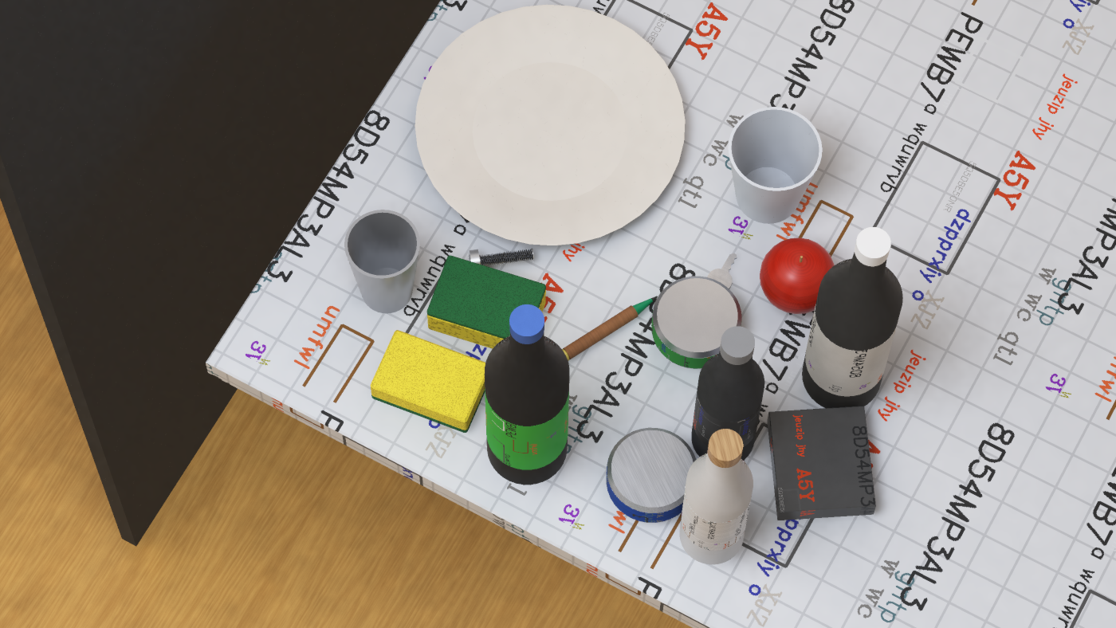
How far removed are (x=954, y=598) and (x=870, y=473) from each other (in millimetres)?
138

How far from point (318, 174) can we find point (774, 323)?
33.17 inches

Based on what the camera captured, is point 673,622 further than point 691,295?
Yes

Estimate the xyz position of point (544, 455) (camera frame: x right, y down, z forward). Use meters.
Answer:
(-0.013, 0.130, 2.873)

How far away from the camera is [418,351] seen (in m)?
2.955

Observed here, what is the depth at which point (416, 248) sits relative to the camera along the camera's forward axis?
2915 mm

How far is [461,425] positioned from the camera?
9.643 feet

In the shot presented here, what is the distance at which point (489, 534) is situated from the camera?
3.705 metres

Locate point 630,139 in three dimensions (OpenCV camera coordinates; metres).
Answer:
(0.071, -0.171, 3.075)

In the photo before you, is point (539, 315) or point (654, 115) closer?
point (539, 315)

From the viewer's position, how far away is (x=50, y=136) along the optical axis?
111.51 inches

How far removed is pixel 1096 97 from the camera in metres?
3.103

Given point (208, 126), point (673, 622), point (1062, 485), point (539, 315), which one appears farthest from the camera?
point (673, 622)

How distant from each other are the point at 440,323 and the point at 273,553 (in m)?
0.803

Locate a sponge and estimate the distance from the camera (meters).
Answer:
(479, 301), 2.966 meters

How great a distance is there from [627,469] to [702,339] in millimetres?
150

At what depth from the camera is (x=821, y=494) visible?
2.907 m

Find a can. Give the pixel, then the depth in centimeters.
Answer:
[693, 319], 296.5 centimeters

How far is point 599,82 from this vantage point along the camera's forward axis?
10.173ft
